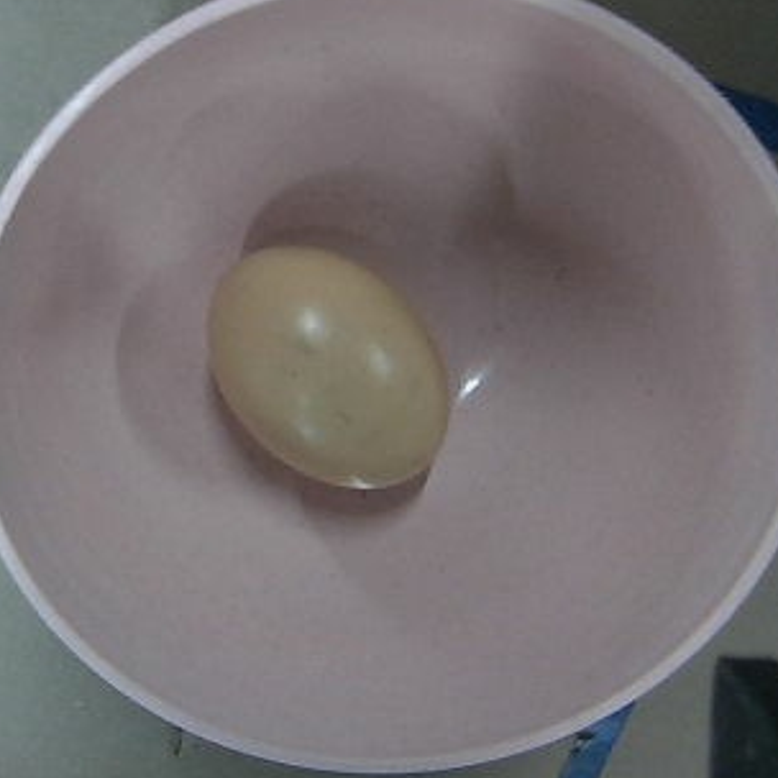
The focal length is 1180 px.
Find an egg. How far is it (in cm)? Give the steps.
Pixel: (326, 362)
Endpoints: (230, 270), (426, 466)
Apparent size = √((426 − 230)² + (466 − 270)²) = 277 px
Actual size ≈ 5.7 cm
Depth = focal length × actual size ÷ apparent size = 1180 × 5.7 ÷ 277 = 24.3 cm
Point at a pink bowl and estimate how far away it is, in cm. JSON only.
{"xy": [461, 126], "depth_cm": 24.3}
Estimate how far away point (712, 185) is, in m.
0.207
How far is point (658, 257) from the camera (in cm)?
22.8
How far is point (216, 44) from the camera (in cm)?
19.9
